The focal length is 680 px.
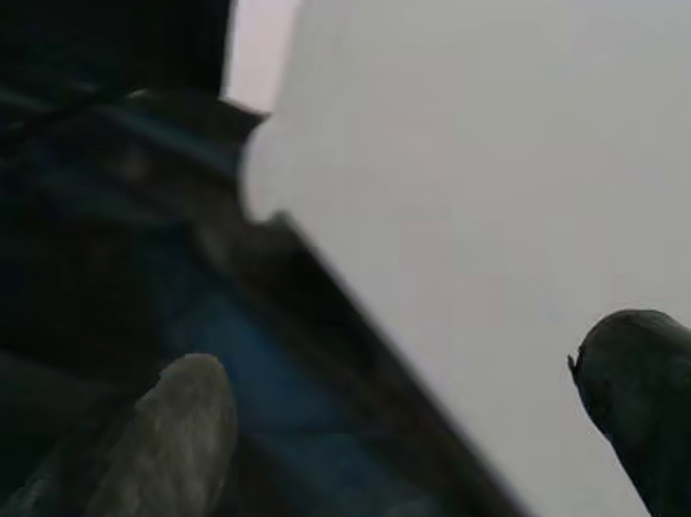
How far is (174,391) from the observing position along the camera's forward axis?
3.23 inches

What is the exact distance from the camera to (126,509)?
6.5 cm

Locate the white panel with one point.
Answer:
(611,115)

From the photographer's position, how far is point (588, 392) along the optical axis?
0.322 feet

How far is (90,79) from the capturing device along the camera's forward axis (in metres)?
0.887
